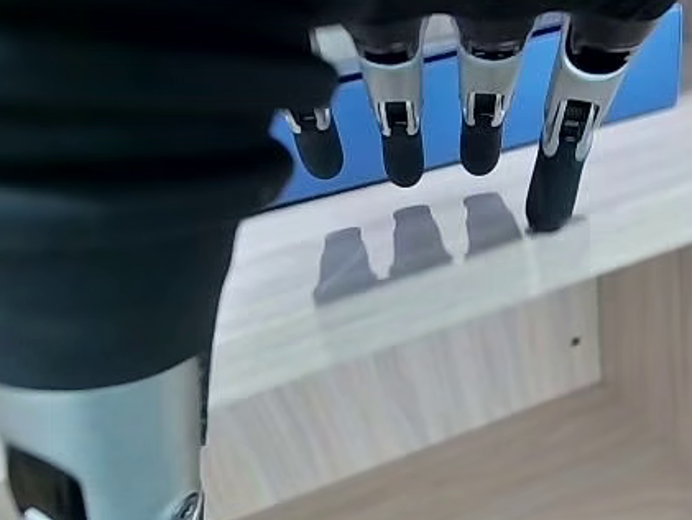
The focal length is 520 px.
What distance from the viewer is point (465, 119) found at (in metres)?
0.171

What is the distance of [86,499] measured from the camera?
7.5 cm

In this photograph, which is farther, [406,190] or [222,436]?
[222,436]

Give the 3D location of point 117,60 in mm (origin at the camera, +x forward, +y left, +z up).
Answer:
(47, 19, 17)

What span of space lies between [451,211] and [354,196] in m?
0.056

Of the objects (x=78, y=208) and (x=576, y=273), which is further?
(x=576, y=273)

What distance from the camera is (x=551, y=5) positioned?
0.271ft

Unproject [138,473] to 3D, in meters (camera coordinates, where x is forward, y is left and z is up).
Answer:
(0.076, 0.030, -0.031)

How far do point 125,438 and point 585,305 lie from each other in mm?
535

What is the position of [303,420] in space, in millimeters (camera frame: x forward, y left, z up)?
(500, 42, -156)

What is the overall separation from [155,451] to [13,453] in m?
0.018

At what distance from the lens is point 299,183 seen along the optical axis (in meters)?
0.240

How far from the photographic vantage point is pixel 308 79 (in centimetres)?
6.2

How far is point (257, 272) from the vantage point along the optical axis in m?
0.184

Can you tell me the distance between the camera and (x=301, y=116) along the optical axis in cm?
16.3

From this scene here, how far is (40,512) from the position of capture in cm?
7.7

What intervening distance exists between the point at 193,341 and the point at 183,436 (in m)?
0.018

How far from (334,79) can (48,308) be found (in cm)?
4.3

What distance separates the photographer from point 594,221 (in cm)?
15.9

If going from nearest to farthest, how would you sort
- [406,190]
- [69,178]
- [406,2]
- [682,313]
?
[69,178] → [406,2] → [406,190] → [682,313]

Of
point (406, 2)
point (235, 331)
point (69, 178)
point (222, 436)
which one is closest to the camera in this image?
point (69, 178)

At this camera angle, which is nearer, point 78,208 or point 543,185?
point 78,208

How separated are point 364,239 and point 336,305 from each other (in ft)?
0.141
